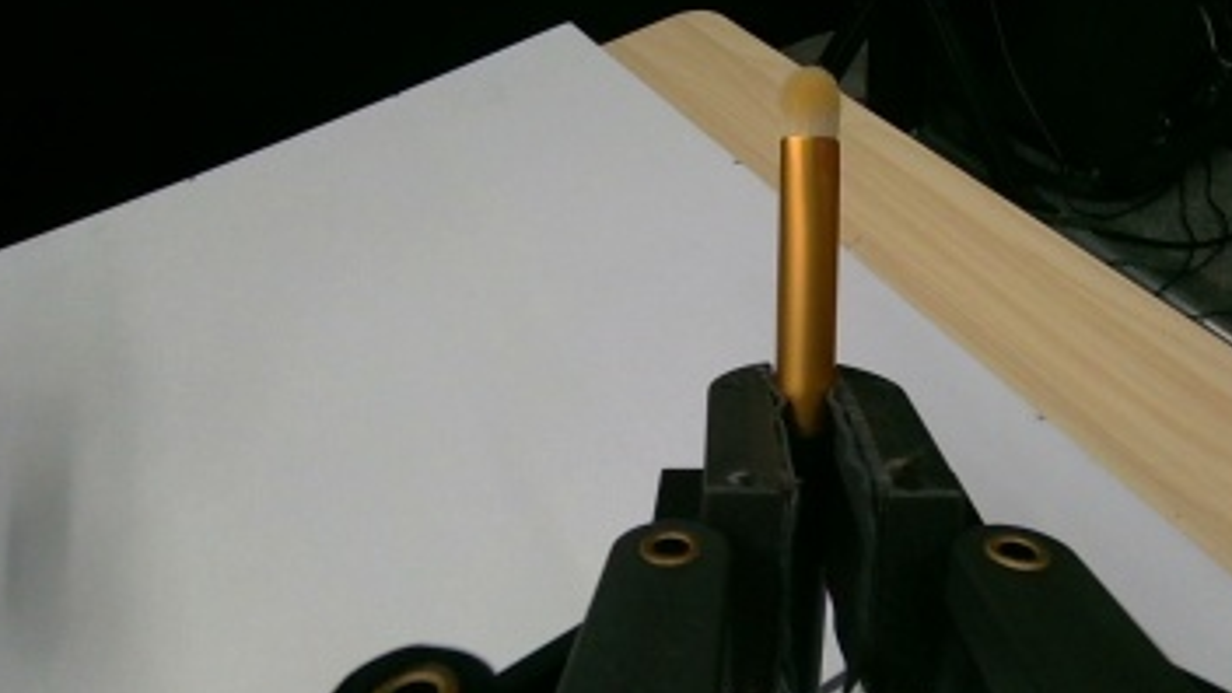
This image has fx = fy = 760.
Estimate the physical length of the gold-handled brush at (810, 99) from the picture. (Unit: cm)
approximately 4.5 cm
